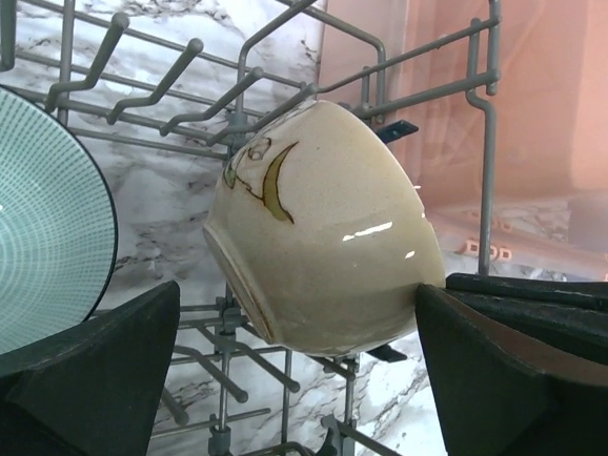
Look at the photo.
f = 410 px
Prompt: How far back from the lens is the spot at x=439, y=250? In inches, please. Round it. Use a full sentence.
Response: The spot at x=439, y=250 lies at roughly 6 inches from the camera.

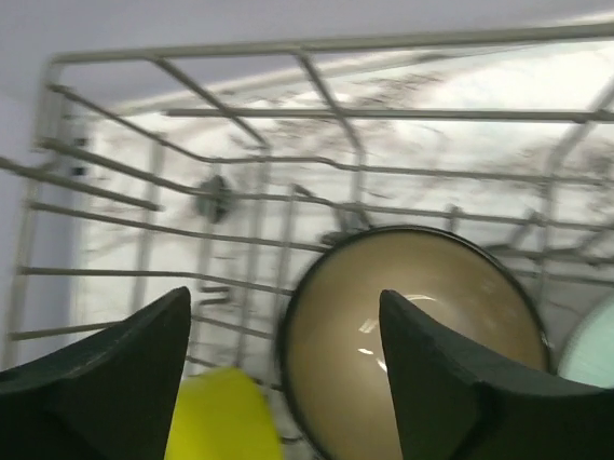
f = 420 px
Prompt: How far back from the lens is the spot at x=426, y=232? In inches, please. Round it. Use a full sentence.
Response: The spot at x=426, y=232 lies at roughly 8 inches from the camera.

